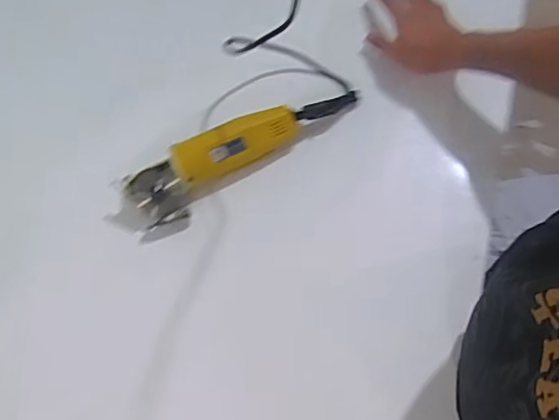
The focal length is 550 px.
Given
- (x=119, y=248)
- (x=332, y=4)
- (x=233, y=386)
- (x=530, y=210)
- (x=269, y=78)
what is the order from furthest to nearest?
(x=530, y=210) > (x=332, y=4) > (x=269, y=78) > (x=119, y=248) > (x=233, y=386)

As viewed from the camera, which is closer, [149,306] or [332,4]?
[149,306]

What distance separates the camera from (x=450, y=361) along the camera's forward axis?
651mm

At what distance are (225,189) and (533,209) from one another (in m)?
1.159

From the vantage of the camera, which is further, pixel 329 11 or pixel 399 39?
pixel 329 11

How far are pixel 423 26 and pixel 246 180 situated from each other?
13.21 inches

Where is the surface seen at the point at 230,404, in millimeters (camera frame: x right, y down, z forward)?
(-57, 229, 645)

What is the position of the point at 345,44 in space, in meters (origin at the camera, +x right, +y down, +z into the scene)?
(0.148, -0.370, 1.224)

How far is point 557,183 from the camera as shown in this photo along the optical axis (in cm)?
155.8

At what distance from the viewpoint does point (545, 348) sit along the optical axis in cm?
35.0

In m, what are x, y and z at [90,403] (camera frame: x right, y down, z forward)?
(-0.216, 0.220, 0.624)

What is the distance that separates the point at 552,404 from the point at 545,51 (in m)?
0.399

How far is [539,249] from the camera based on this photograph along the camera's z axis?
1.424 ft

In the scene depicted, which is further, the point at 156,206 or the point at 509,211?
the point at 509,211

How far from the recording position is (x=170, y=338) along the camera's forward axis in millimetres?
664

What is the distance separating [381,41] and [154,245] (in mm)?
421

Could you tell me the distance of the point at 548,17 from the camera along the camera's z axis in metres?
1.930

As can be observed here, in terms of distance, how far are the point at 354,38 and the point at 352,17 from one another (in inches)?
2.24

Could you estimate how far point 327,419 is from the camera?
643mm

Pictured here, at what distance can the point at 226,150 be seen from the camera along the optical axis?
2.339ft

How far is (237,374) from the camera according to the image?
2.154ft

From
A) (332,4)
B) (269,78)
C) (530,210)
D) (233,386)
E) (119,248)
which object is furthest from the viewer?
(530,210)

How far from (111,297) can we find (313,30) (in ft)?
2.412
